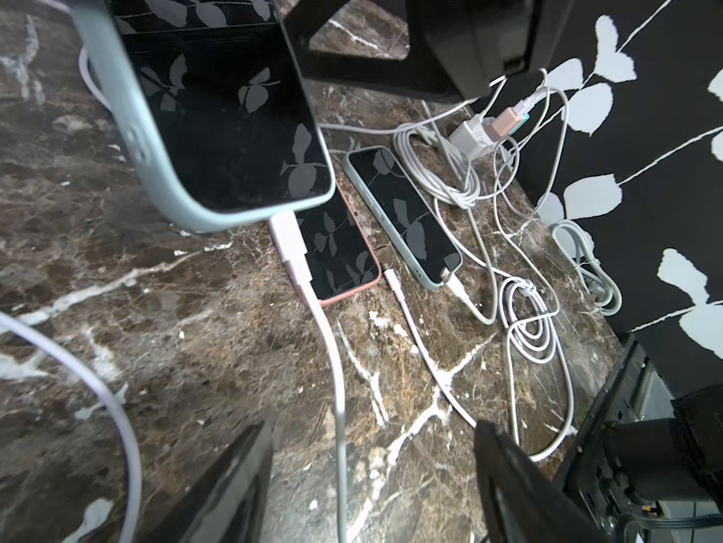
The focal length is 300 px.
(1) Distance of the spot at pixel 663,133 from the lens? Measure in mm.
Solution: 454 mm
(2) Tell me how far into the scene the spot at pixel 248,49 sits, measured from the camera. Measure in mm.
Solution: 105 mm
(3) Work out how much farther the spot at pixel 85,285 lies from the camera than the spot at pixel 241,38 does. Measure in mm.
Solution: 45 mm
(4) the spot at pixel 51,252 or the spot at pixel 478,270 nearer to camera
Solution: the spot at pixel 51,252
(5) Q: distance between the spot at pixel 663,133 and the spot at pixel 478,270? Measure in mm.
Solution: 407 mm
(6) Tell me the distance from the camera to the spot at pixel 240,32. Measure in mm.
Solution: 104 mm
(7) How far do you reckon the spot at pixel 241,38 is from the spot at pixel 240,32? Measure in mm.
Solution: 2 mm
